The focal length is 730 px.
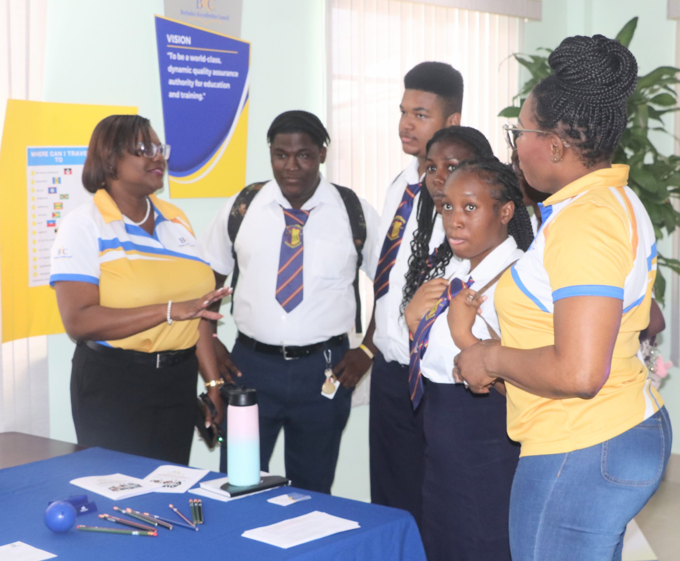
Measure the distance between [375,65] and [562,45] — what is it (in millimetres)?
2722

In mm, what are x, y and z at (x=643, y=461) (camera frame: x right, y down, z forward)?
(571, 341, 1378)

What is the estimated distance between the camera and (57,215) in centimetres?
302

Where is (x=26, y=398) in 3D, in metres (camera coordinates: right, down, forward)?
(-1.29, 0.48, 3.00)

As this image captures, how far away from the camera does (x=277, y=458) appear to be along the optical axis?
3898mm

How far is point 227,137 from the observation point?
141 inches

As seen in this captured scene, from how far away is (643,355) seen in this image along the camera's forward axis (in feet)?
11.6

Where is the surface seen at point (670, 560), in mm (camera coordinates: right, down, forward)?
(1598, 1355, 3545)

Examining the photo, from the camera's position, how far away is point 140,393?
8.22 feet

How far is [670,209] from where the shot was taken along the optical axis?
3.89 meters

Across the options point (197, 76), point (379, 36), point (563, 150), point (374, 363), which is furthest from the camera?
point (379, 36)

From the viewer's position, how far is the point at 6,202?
2869mm

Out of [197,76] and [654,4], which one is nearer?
[197,76]

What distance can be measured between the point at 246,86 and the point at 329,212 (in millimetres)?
996

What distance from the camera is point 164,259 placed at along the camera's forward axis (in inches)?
105

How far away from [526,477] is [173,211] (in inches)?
72.0

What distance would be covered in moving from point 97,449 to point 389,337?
994mm

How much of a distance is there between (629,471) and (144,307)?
1.66 metres

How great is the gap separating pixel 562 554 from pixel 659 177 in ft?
9.75

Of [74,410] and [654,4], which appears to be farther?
[654,4]

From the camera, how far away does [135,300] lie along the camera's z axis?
8.32 ft

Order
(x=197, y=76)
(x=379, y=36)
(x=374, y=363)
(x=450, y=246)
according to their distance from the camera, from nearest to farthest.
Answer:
(x=450, y=246) < (x=374, y=363) < (x=197, y=76) < (x=379, y=36)
